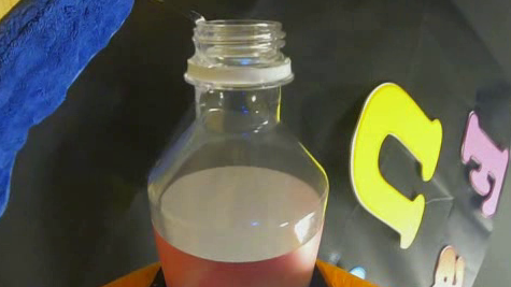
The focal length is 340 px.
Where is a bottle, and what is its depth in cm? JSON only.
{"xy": [236, 181], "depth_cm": 8.8}
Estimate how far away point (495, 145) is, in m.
0.85
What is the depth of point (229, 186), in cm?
8.7
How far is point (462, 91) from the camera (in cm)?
76.3
